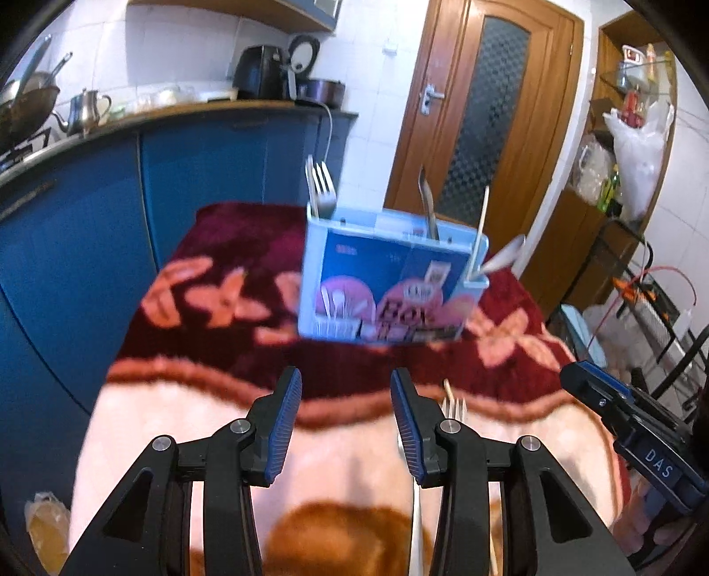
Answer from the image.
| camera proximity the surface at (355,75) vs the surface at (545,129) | The surface at (545,129) |
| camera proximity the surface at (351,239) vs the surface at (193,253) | The surface at (351,239) |
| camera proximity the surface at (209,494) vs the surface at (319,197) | The surface at (209,494) |
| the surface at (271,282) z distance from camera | 319 mm |
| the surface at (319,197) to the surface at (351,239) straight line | 67 mm |
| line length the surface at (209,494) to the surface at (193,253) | 359 mm |
